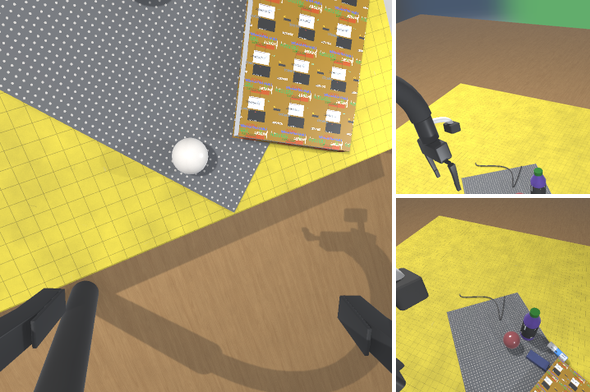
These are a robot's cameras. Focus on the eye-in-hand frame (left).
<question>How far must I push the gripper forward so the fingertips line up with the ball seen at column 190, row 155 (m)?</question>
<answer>The ball seen at column 190, row 155: 0.255 m.</answer>
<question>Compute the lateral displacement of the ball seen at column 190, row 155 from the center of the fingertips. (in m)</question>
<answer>For the ball seen at column 190, row 155: 0.017 m left.</answer>
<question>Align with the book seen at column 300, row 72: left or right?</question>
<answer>For the book seen at column 300, row 72, it's right.</answer>
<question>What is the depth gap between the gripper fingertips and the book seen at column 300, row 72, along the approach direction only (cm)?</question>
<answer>32.0 cm forward.</answer>
